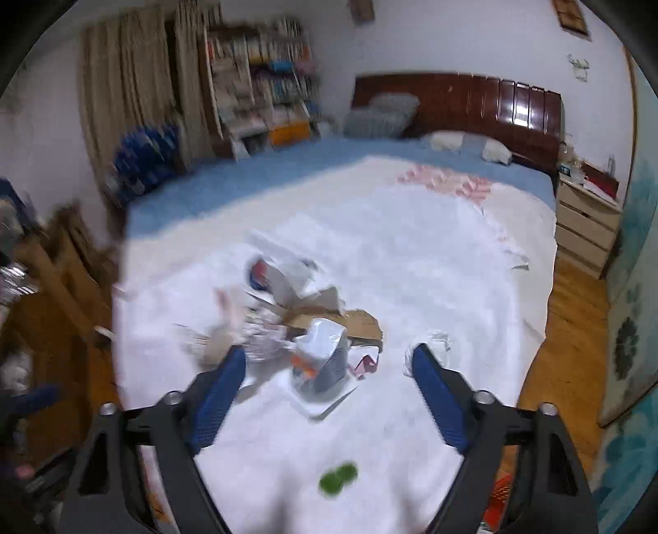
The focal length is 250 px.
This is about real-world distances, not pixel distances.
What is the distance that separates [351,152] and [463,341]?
128.3 centimetres

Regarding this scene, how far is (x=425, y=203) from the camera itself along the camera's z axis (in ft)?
2.176

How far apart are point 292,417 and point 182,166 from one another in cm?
192.6

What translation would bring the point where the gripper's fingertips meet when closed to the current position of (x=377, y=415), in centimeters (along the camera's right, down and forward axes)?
(4.6, 9.4, 8.9)

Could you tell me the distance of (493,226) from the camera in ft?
1.555

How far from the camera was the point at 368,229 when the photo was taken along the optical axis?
563 millimetres

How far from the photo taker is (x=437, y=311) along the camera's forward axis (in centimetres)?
32.3

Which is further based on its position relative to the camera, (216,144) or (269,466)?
(216,144)

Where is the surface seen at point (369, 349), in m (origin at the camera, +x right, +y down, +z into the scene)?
(0.047, 0.079, 0.284)

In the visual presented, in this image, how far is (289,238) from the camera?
21.72 inches

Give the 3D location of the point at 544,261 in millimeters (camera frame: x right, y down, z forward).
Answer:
(507, -49, 433)

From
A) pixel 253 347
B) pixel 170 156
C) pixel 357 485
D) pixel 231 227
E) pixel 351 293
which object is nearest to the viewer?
pixel 357 485

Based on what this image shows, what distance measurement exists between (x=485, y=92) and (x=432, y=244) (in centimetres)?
167.1

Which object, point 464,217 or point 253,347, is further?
point 464,217

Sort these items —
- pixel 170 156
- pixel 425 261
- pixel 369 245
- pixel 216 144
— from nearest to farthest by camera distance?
pixel 425 261 < pixel 369 245 < pixel 170 156 < pixel 216 144

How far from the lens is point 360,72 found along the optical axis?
5.823 ft

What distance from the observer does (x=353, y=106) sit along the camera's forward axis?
6.375ft

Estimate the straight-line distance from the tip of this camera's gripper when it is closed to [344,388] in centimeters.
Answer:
13.5

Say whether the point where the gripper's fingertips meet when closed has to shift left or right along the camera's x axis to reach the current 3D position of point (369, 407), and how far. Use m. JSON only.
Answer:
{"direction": "right", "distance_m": 0.039}

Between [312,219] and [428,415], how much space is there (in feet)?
1.700

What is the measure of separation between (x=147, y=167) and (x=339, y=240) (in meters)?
1.597

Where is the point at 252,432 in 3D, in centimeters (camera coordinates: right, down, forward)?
(-7.2, 14.2, 20.0)

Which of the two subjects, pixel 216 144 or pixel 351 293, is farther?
pixel 216 144

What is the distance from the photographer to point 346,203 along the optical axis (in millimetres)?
696

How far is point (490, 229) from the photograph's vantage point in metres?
0.458

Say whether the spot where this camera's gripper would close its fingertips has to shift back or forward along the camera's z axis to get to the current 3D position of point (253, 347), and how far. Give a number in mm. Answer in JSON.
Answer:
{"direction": "forward", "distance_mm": 116}

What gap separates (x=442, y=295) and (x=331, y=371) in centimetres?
21.6
